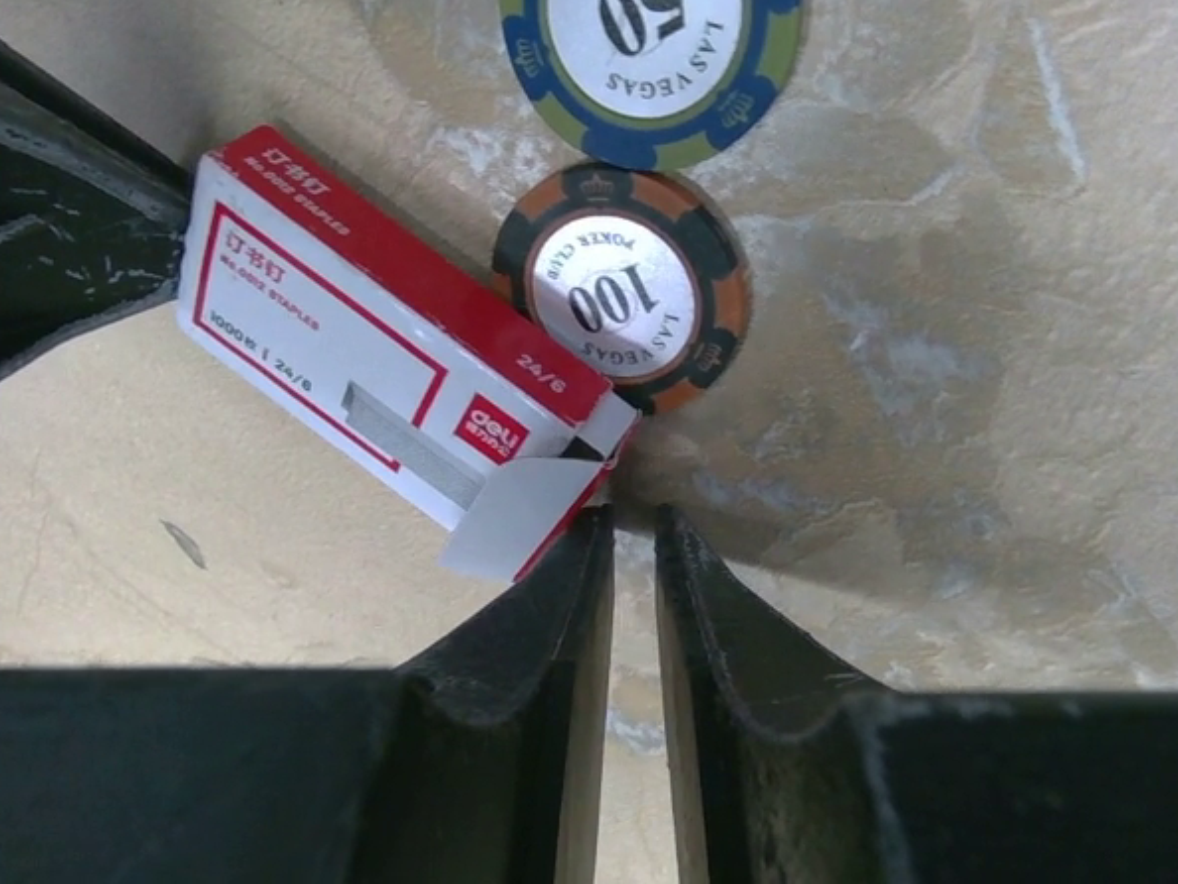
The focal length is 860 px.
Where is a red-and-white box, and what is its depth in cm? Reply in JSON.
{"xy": [359, 330], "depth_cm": 12.9}
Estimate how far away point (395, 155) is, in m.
0.13
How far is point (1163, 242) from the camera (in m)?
0.10
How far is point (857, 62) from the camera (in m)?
0.11
